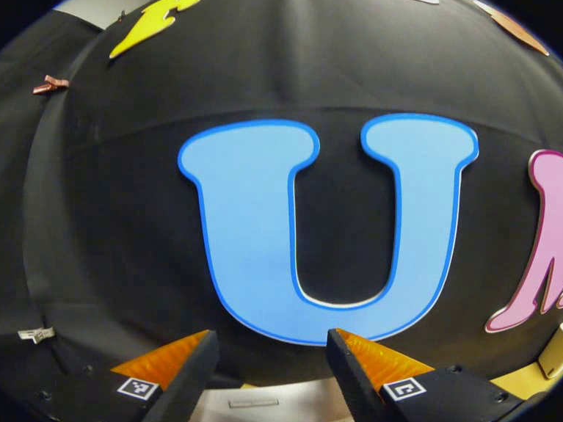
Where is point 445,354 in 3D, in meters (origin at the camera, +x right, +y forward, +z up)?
(0.254, 0.223, -0.237)

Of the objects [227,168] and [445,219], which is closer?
[445,219]

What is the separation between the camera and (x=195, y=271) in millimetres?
292

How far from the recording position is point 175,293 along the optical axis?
313 millimetres

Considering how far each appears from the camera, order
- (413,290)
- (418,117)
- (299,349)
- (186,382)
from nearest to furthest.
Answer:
(186,382)
(418,117)
(413,290)
(299,349)

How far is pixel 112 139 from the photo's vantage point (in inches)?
11.88

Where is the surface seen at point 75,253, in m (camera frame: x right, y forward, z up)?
(-0.440, 0.351, -0.093)

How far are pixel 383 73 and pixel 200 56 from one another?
243mm

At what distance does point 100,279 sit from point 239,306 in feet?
1.086

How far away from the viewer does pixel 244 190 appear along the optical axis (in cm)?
25.4

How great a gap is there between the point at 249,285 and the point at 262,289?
1.7 cm

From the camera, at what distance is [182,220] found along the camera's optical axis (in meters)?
0.283

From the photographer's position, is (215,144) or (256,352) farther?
(256,352)

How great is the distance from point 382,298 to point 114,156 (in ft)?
1.464

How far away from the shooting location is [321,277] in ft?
0.808

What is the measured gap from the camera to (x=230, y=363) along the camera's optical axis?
0.332 m

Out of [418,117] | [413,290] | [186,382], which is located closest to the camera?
[186,382]

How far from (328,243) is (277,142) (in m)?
0.131

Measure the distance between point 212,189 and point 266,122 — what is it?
0.350 feet

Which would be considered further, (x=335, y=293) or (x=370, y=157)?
(x=335, y=293)

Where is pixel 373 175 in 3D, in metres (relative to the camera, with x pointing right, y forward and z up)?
(0.092, 0.219, 0.041)

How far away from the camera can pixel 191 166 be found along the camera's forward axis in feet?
0.876

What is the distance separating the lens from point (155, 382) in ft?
0.210
